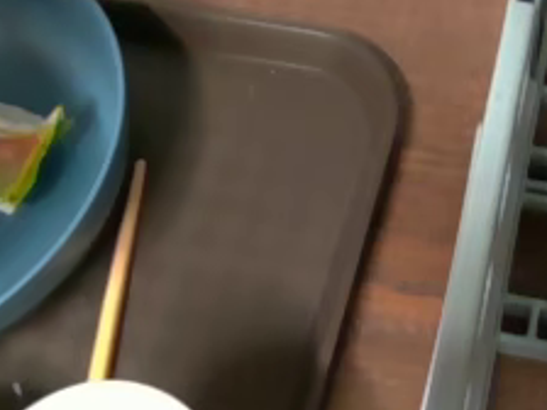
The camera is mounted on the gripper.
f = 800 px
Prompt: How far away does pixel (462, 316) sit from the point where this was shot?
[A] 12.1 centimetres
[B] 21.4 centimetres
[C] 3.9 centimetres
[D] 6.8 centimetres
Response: [B] 21.4 centimetres

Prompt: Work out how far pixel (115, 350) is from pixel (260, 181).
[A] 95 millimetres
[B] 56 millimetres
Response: [A] 95 millimetres

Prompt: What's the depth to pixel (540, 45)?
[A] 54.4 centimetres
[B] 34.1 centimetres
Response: [B] 34.1 centimetres

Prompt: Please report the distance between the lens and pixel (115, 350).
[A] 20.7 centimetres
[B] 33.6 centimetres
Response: [B] 33.6 centimetres

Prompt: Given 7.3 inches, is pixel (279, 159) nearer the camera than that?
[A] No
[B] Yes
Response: [A] No

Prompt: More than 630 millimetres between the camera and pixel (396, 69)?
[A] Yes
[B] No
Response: [B] No

